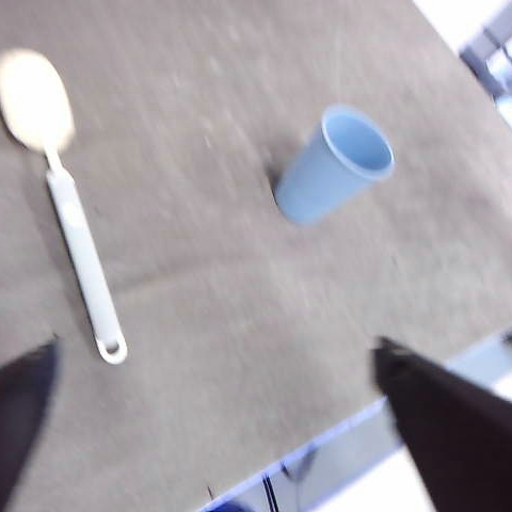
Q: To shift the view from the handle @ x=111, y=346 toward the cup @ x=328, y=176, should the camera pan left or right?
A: Right
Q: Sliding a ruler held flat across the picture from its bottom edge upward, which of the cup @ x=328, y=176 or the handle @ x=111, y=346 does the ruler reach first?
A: The handle
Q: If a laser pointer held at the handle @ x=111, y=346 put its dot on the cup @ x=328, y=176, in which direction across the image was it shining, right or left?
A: Right
